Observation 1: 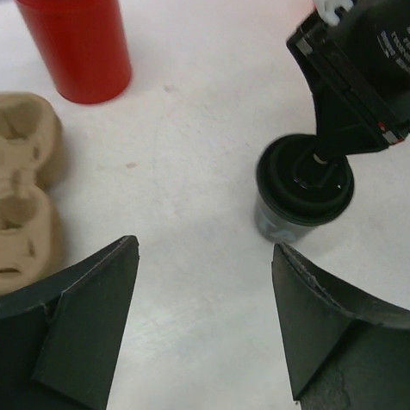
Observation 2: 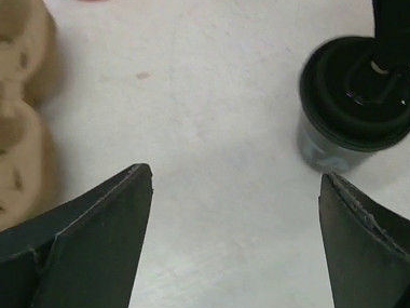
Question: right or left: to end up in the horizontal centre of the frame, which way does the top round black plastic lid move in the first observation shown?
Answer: Left.

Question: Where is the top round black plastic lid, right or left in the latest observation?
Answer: Right.

